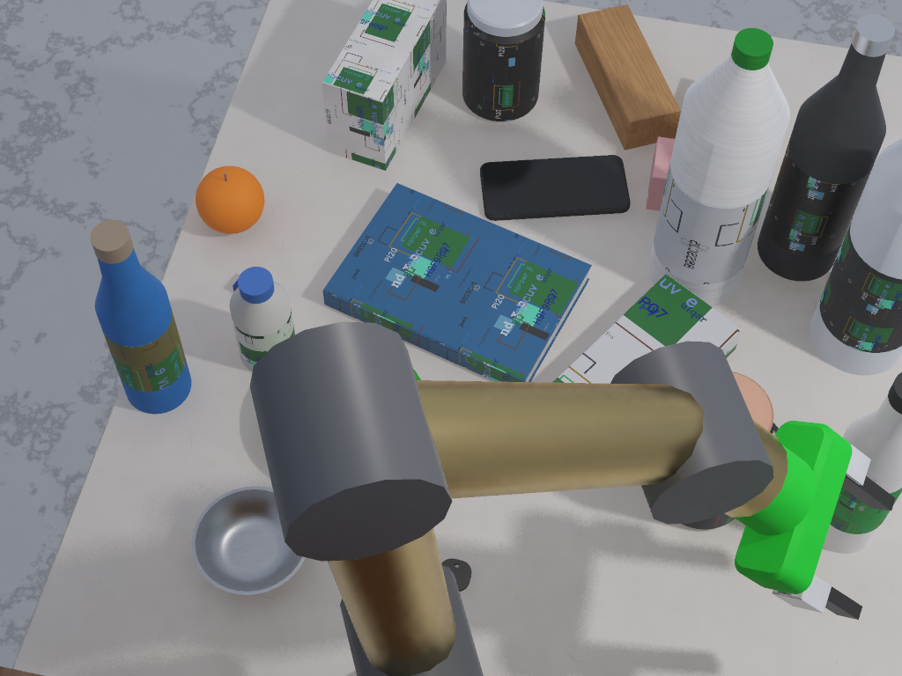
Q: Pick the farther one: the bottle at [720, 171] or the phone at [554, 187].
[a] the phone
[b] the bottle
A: [a]
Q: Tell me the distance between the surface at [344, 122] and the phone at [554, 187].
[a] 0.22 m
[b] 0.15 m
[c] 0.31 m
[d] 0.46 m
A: [a]
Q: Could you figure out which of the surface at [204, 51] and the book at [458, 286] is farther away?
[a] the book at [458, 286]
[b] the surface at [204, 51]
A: [b]
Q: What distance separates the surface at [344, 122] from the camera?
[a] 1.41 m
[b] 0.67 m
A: [a]
